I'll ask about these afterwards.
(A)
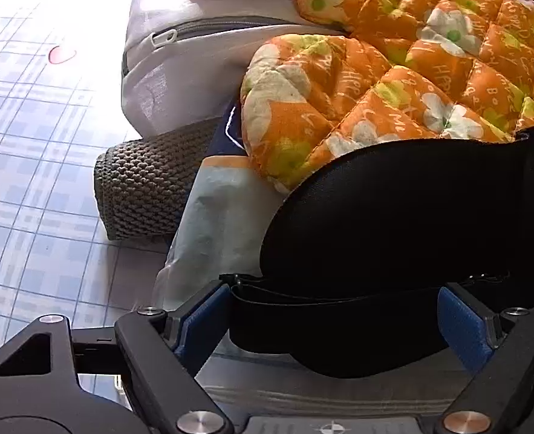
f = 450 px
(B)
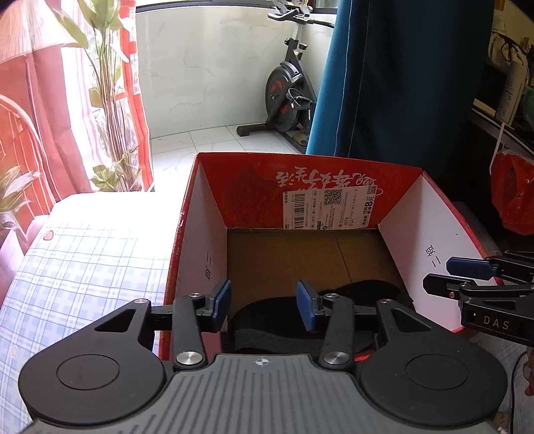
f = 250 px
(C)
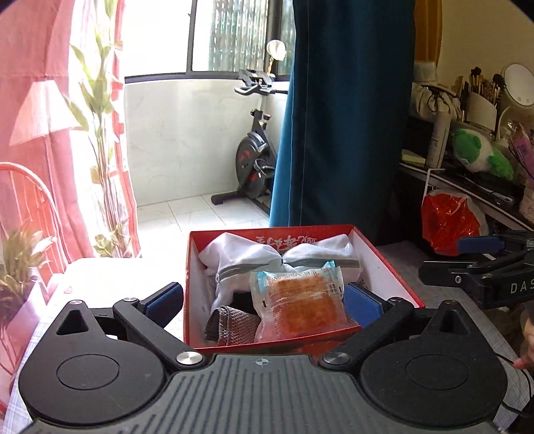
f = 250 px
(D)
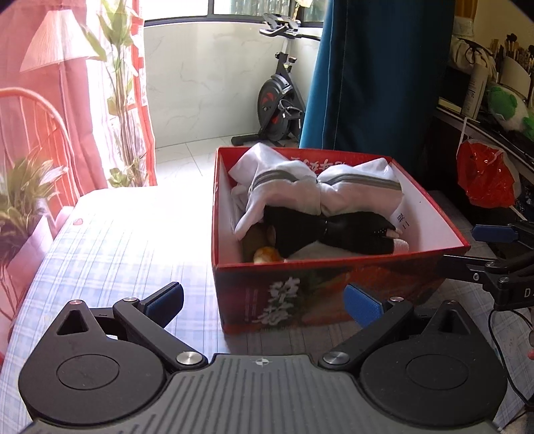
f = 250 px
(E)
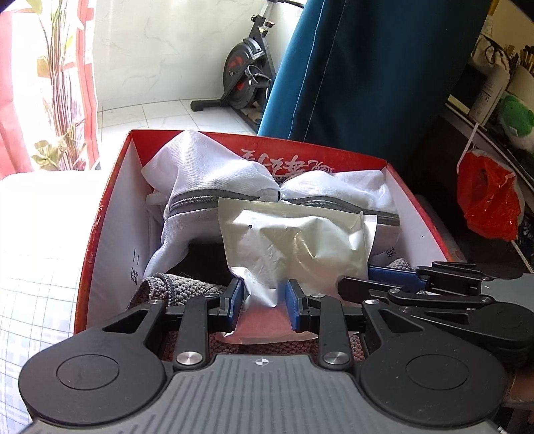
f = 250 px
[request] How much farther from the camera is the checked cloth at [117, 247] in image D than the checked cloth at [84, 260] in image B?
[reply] 6.6 cm.
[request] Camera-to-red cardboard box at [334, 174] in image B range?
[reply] 29.6 cm.
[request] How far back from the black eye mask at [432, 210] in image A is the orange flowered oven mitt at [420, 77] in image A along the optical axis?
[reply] 4.2 cm.
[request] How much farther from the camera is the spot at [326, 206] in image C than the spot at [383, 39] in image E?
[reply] 32.8 cm.
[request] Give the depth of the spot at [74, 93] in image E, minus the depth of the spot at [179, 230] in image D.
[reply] 7.9 cm.
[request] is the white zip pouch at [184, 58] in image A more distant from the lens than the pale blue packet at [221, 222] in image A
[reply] Yes.
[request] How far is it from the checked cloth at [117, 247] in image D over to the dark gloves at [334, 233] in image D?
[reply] 33.8 cm.
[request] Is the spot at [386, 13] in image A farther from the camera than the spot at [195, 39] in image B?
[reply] No.
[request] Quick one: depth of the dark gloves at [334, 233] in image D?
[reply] 32.0 cm.
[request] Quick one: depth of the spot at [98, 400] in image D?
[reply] 3.7 cm.
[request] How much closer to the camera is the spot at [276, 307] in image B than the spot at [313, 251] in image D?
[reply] 4.9 cm.
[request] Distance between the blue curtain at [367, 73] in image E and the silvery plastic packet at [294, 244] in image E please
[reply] 31.1 cm.
